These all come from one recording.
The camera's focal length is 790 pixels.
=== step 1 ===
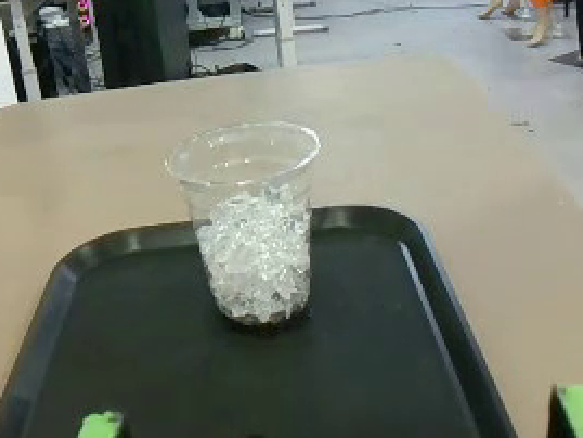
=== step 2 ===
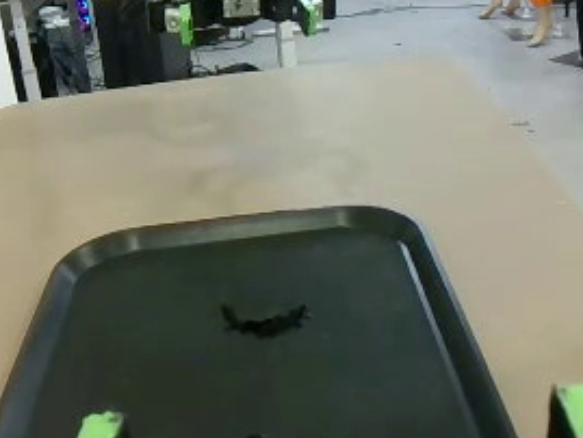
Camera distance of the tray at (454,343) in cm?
around 41.8 centimetres

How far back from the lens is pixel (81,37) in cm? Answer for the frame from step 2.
around 378.8 centimetres

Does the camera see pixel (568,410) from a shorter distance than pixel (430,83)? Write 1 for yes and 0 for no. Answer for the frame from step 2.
1

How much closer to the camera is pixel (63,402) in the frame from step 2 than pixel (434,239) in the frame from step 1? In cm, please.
11.8 centimetres

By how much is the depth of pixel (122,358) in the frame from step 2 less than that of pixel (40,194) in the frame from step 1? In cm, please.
24.1 centimetres

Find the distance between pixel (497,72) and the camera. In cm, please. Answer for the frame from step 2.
around 388.6 centimetres

